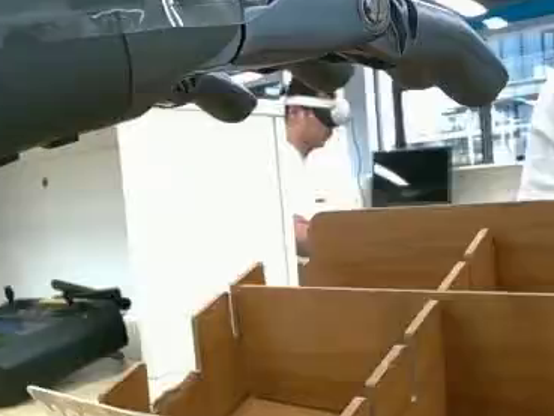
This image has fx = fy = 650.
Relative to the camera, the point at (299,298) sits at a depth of 26.5 cm.
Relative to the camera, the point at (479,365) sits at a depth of 21.4 cm.
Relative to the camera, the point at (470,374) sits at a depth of 21.6 cm.
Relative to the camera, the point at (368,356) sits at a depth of 24.9 cm.
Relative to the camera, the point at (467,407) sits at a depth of 21.8 cm.
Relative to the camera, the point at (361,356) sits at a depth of 25.1 cm.
